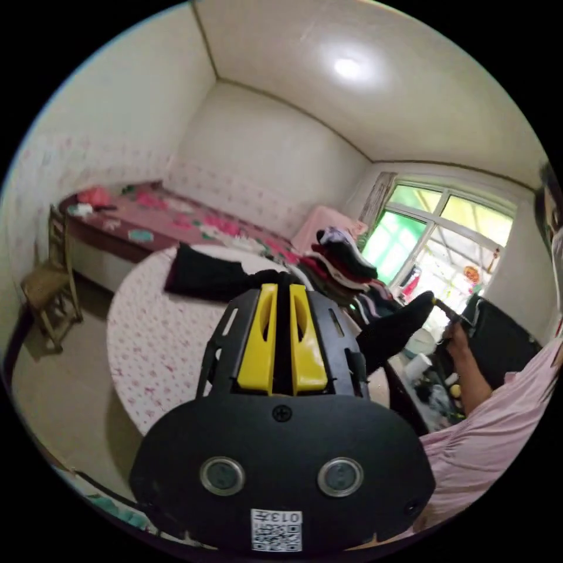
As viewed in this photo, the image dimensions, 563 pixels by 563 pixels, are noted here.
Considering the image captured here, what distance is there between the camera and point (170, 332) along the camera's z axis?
440 millimetres

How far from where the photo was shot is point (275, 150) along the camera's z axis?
2260 millimetres

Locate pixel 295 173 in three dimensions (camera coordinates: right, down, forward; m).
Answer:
(0.207, -1.984, 2.525)

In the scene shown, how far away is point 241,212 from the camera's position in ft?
9.05

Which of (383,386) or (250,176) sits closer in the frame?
(383,386)

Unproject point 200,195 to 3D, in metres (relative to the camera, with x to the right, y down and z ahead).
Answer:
(-1.475, -1.586, 2.441)

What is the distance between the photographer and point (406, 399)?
66.2 cm

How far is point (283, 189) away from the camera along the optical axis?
2.65 metres

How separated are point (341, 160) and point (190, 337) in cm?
346.6

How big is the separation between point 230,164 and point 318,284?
8.911 feet

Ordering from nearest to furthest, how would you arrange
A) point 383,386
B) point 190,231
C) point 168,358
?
point 168,358
point 383,386
point 190,231

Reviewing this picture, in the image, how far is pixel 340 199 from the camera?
2860 mm

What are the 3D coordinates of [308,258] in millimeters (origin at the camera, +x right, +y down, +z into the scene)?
(147, -165, 999)

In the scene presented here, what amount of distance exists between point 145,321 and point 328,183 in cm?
328.5

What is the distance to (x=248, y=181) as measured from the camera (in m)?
2.49

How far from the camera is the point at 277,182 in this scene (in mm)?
2581

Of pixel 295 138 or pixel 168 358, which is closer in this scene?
pixel 168 358

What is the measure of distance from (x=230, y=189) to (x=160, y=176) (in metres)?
1.31

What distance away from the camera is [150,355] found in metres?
0.34

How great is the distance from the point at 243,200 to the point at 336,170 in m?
1.80

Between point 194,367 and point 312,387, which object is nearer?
point 312,387

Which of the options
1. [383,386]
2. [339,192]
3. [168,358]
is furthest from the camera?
[339,192]

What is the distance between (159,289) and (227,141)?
290.9 cm
